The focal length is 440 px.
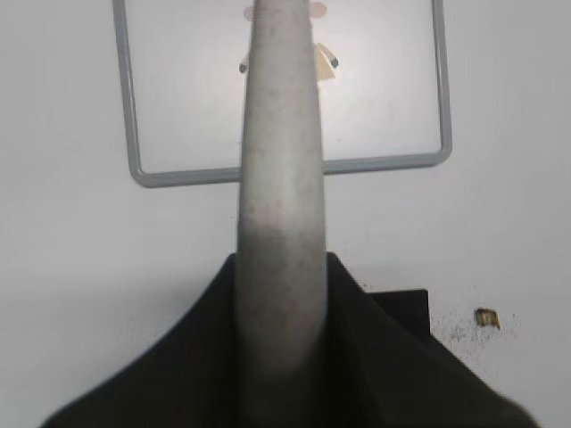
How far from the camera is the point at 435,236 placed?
0.318m

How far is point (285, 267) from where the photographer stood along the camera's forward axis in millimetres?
82

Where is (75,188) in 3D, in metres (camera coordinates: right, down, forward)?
(-0.146, -0.006, 0.304)

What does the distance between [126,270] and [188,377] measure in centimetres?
26.3

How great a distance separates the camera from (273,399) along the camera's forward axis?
8.1cm

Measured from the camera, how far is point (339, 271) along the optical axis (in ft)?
0.344

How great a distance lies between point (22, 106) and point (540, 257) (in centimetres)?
37.9

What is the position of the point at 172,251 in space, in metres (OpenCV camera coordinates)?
(-0.081, 0.038, 0.310)

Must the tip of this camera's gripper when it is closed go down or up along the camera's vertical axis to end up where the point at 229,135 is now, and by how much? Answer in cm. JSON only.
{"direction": "up", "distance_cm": 6.9}

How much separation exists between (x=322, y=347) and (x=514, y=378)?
308 millimetres

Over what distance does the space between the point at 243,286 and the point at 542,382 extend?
1.100ft

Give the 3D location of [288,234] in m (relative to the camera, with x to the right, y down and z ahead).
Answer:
(0.000, 0.007, 0.083)

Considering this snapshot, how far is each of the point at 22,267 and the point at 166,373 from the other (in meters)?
0.290

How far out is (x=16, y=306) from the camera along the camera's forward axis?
30.6cm

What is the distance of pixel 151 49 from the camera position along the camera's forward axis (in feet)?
0.976

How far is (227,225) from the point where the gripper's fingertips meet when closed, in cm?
19.5

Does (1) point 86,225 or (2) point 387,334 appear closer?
(2) point 387,334

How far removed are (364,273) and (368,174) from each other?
0.072 metres

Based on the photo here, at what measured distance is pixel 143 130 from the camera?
300 mm

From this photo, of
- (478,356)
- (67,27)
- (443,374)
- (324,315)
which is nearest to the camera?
(443,374)

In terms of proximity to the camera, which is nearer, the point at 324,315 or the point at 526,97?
the point at 324,315

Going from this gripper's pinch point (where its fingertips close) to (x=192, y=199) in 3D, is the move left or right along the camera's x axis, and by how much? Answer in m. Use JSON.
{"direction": "left", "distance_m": 0.066}

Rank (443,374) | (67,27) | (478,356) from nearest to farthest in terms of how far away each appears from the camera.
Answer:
(443,374)
(67,27)
(478,356)

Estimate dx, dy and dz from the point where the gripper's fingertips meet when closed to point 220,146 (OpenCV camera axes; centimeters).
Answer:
(-4.5, -6.1, 18.2)

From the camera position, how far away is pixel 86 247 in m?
0.307

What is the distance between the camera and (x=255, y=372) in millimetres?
82

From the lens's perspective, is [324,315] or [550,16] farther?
[550,16]
